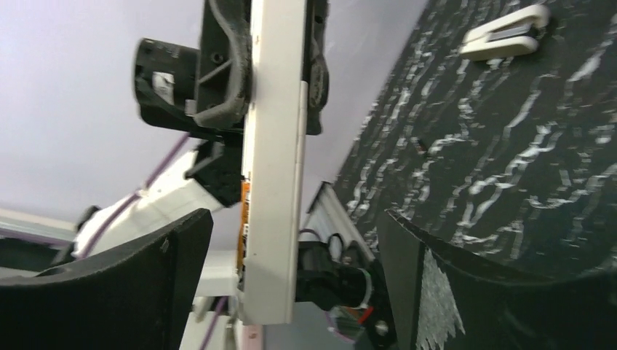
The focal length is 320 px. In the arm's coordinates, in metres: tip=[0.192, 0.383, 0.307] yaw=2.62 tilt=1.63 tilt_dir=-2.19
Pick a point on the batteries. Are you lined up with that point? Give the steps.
Batteries: at (245, 219)
Spot straight below the gripper: right of the image
Offset right in the image ≈ 0.006 m, after correcting for the viewing angle (in raw pixels, the point is left of the landing spot)
Offset up in the image ≈ -0.016 m
Image right, in the arm's axes = (cos(yaw), sin(yaw)) = (cos(2.62), sin(2.62)) = (-0.867, 0.498)
Image up, in the arm's axes = (-sin(yaw), cos(yaw)) = (-0.498, -0.867)
Move = offset right · image right + offset up · image up = 0.006 · (-0.867, 0.498) + (-0.016) · (-0.498, -0.867) = (0.003, 0.017) m
New position = tip + move = (0.192, 0.383) + (0.003, 0.017) = (0.195, 0.400) m
Length of the move = √(0.003² + 0.017²) = 0.017 m
Lined up (within 0.02 m)? 0.017 < 0.02, so yes
